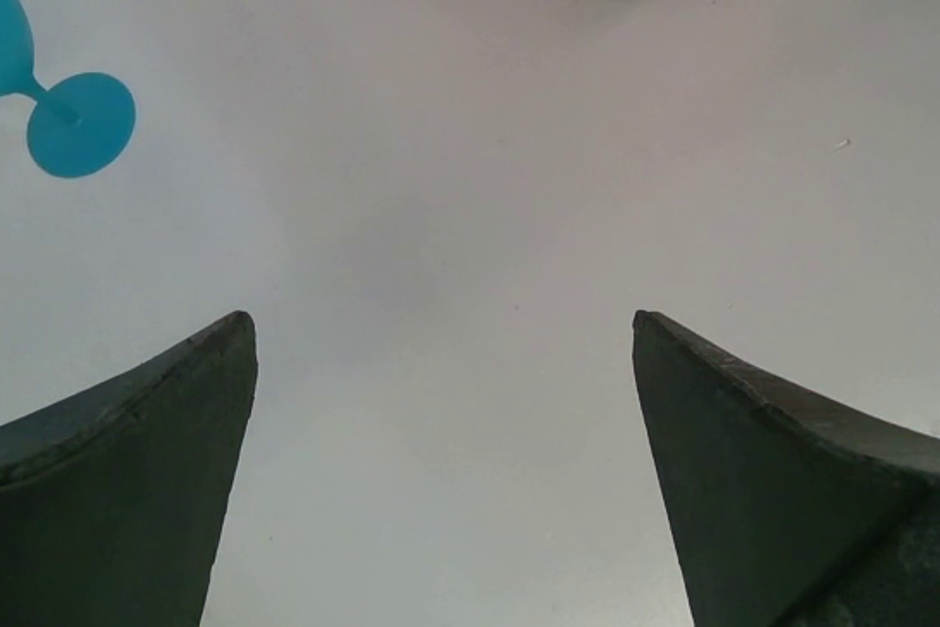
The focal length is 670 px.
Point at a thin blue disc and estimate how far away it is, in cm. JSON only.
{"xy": [74, 148], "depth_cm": 42.8}
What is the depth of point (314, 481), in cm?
35.9
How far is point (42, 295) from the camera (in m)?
0.406
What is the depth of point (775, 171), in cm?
37.6
